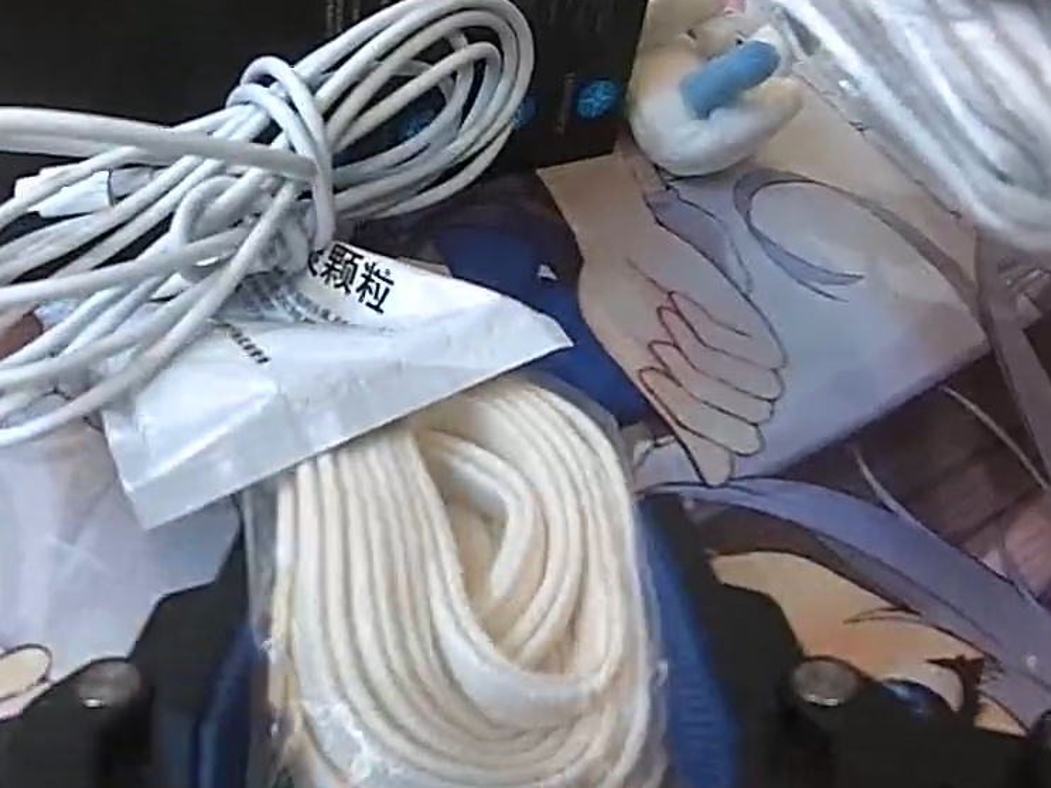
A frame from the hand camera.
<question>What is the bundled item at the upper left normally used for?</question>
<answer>Carrying power or data between devices</answer>
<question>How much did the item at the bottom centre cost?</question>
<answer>Can't tell from the photo</answer>
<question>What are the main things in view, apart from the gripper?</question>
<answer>White cable, printed white packet, cream flat cord in clear plastic, small white and blue object, anime-style artwork</answer>
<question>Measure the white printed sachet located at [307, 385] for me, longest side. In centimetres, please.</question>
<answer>5.9 centimeters</answer>
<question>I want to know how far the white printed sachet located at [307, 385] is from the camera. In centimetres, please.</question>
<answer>11.7 centimeters</answer>
